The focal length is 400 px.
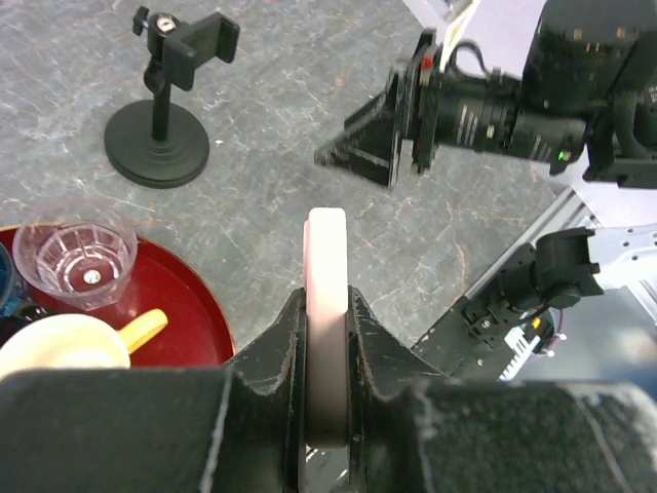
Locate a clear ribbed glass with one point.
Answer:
[75,254]

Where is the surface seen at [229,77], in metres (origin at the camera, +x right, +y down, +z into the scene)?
(-0.143, -0.231, 0.543)

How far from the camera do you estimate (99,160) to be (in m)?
0.43

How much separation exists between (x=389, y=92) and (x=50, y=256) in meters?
0.32

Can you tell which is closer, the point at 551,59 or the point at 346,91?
the point at 551,59

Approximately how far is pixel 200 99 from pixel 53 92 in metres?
0.16

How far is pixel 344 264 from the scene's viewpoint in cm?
12.1

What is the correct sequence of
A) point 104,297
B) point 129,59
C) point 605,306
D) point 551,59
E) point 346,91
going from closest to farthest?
point 551,59, point 104,297, point 129,59, point 346,91, point 605,306

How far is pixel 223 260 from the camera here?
0.45 meters

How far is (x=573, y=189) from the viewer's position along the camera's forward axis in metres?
0.77

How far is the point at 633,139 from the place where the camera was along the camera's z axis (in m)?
0.27

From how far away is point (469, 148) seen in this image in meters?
0.32

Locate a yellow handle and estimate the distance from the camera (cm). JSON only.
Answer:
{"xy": [145, 329], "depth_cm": 30.8}

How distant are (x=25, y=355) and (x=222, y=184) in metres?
0.27

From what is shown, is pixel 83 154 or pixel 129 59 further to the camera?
pixel 129 59

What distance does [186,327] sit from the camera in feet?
1.34

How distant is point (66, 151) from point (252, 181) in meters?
0.20

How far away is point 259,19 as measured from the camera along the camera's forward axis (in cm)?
60.1

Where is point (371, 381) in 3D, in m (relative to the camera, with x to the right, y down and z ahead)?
(0.006, 0.023, 0.068)
